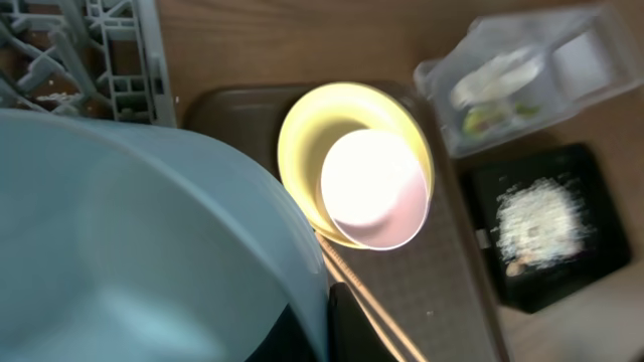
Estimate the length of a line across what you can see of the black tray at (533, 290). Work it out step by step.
Physical size ≈ 19.1 cm
Edge pixels: (523, 159), (572, 292)
Size in the image = √((572 − 523)² + (292 − 159)²) = 142 px
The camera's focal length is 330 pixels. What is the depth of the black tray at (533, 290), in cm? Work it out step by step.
Depth = focal length × physical size / size in the image = 330 × 19.1 / 142 = 44.4 cm
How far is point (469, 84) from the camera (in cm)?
44.3
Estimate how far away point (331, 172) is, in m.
0.342
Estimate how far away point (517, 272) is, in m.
0.426
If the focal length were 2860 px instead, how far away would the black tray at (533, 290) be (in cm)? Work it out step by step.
Depth = focal length × physical size / size in the image = 2860 × 19.1 / 142 = 384.7 cm
